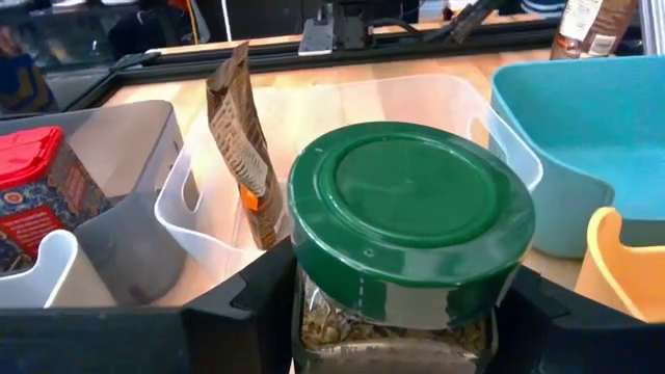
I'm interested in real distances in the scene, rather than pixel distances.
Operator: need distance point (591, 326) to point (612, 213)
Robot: 11.5 centimeters
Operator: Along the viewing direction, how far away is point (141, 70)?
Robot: 50.8 centimeters
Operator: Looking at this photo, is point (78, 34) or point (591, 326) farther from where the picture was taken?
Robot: point (78, 34)
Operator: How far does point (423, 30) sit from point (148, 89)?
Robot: 42.3 centimeters
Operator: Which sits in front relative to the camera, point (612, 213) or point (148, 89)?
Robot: point (612, 213)
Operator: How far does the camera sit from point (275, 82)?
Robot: 47.1 centimeters
